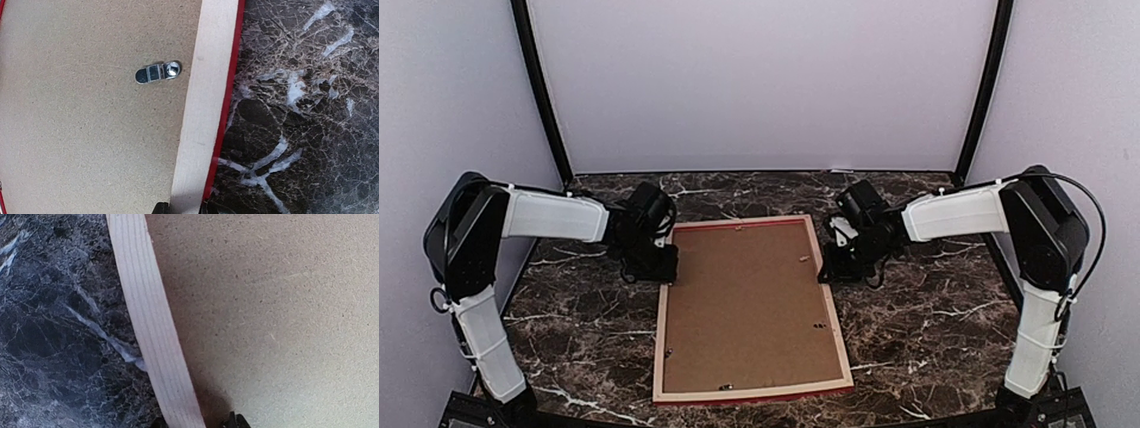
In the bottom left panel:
How far in the gripper's pointing direction does the pale rail near (144, 299) lie beyond the fingertips?
approximately 14 mm

Calculate the tool-frame translation, excluding approach, that aligns the gripper with the pale rail near (144, 299).
left: 21 mm, up: 56 mm

